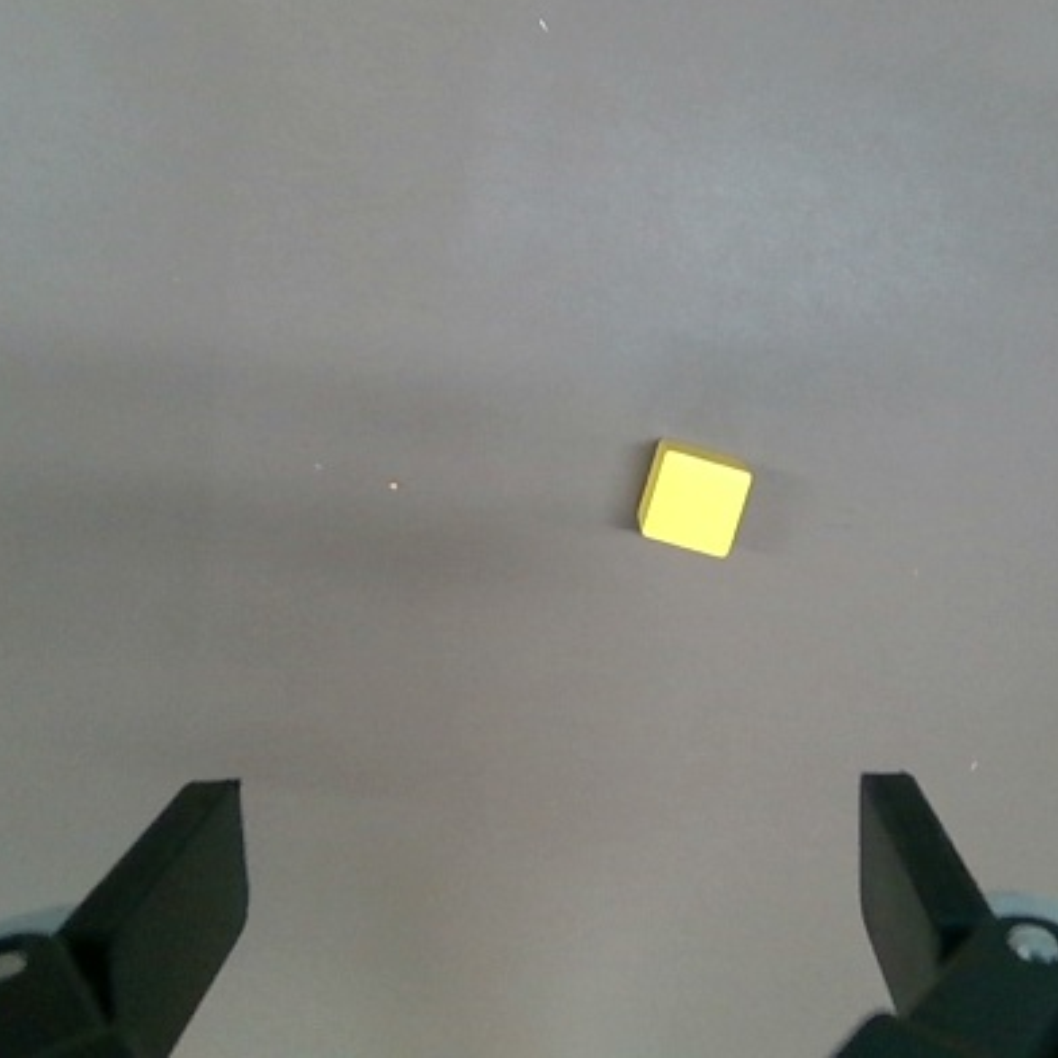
What's the distance from my viewpoint to the small bright-yellow cube?
(A) 151 mm
(B) 569 mm
(C) 293 mm
=> (B) 569 mm
How wide should I open the fingers to get around the small bright-yellow cube?
(A) 27 mm
(B) 54 mm
=> (B) 54 mm
